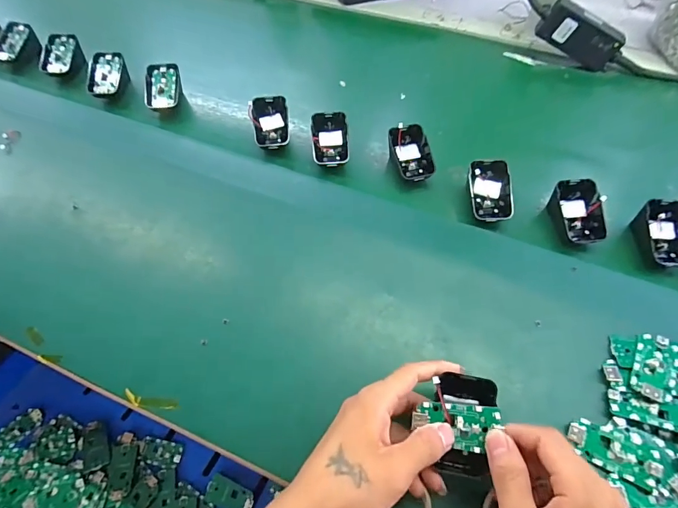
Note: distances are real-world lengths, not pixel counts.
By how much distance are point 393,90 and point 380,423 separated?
2.502 ft

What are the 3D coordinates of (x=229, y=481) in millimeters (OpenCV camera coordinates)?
(-140, 294, 493)

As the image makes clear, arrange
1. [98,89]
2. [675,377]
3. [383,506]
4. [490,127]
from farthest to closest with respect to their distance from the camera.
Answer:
[490,127], [98,89], [675,377], [383,506]

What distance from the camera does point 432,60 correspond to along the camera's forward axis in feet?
2.582

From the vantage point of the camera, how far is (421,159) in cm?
46.1

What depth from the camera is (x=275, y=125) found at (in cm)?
50.0

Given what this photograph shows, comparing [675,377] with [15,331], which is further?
[15,331]

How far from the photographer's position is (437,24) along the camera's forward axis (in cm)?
66.7

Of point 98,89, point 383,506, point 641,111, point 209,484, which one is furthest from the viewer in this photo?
point 641,111

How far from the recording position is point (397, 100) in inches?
33.70

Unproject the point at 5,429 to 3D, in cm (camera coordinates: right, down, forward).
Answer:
(-46.0, 24.2, 52.9)

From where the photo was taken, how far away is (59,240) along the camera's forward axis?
16.46 inches

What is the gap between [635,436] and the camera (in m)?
0.306

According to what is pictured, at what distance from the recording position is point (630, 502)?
0.288 meters

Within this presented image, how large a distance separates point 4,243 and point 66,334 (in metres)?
0.145

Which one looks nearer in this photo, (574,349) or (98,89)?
(574,349)

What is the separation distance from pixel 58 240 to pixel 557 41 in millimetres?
718

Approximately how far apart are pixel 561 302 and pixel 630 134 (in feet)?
1.476

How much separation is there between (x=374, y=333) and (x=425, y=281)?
0.074 m

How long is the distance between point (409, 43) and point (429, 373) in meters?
0.733

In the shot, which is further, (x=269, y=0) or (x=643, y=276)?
(x=269, y=0)

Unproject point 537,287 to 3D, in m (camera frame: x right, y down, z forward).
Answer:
(0.194, 0.033, 0.376)

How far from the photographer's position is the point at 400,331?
1.188ft
